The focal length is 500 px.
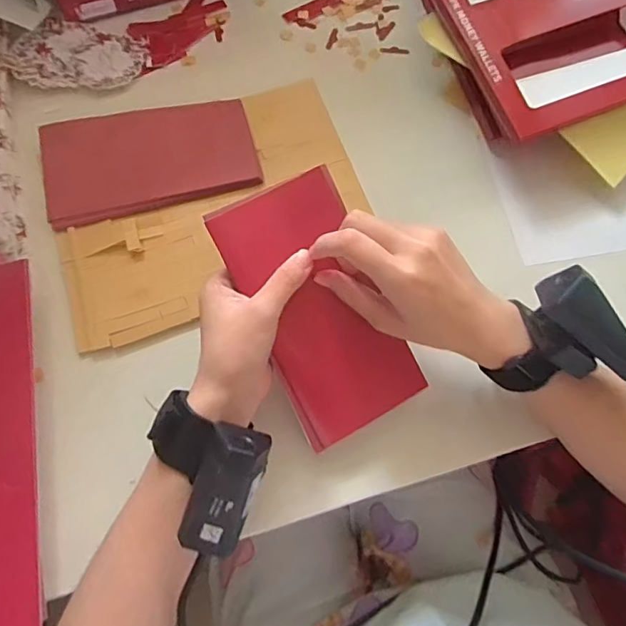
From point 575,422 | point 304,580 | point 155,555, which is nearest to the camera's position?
point 155,555

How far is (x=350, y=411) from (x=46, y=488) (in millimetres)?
223

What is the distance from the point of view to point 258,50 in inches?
18.64

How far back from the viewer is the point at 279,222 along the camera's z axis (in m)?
0.324

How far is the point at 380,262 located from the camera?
0.946 ft

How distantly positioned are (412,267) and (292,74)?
0.279 meters

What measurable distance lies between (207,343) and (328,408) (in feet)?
0.324

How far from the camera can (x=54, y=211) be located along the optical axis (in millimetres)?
411

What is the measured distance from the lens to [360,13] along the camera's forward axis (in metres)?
0.488

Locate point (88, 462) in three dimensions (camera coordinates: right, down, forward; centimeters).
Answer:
(-16.9, 11.1, 37.9)

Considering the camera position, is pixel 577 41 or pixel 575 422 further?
pixel 577 41

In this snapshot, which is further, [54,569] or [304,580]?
[304,580]

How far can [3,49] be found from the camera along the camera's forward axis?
1.480 feet

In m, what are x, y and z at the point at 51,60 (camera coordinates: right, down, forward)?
(-0.243, -0.235, 0.447)

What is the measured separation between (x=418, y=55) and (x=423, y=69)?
0.016 m

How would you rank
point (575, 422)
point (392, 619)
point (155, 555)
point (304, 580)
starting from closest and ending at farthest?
1. point (155, 555)
2. point (575, 422)
3. point (392, 619)
4. point (304, 580)

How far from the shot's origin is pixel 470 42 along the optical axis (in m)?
0.402

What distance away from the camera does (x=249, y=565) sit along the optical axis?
46.9 centimetres

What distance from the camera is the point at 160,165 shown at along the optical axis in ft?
1.397

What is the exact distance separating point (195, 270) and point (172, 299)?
29mm

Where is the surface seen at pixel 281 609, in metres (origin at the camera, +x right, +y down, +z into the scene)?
(-0.028, 0.264, 0.460)

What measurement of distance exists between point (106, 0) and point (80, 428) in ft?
1.317

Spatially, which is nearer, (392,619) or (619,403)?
(619,403)
